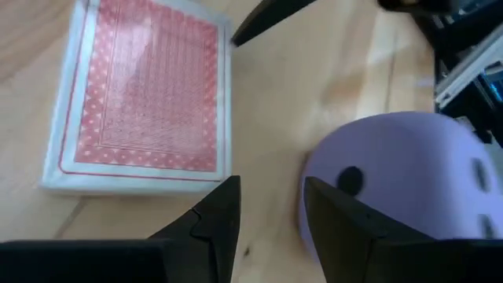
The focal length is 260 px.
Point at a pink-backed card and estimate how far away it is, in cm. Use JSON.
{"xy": [140, 141], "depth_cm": 9.5}
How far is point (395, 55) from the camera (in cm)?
29.8
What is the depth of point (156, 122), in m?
0.10
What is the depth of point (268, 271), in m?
0.13
